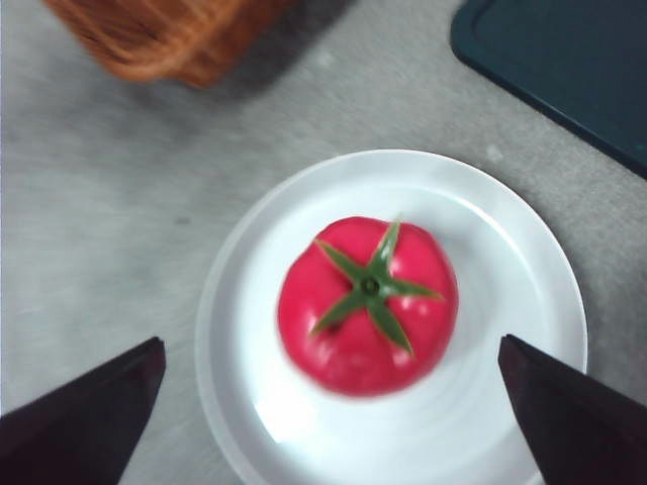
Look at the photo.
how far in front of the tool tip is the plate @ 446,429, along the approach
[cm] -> 6 centimeters from the fingertips.
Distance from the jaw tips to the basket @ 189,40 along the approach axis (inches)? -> The basket @ 189,40 is 7 inches ahead.
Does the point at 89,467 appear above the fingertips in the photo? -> Nope.
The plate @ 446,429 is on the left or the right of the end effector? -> Pretty sure it's right.
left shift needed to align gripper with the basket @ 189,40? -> yep
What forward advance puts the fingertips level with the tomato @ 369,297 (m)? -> 0.05 meters or so.
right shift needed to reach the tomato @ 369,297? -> yep
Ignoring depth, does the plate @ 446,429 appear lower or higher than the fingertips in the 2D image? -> The plate @ 446,429 is lower in the 2D image.
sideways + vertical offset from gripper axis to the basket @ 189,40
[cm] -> Go 8 centimeters to the left and 8 centimeters up.
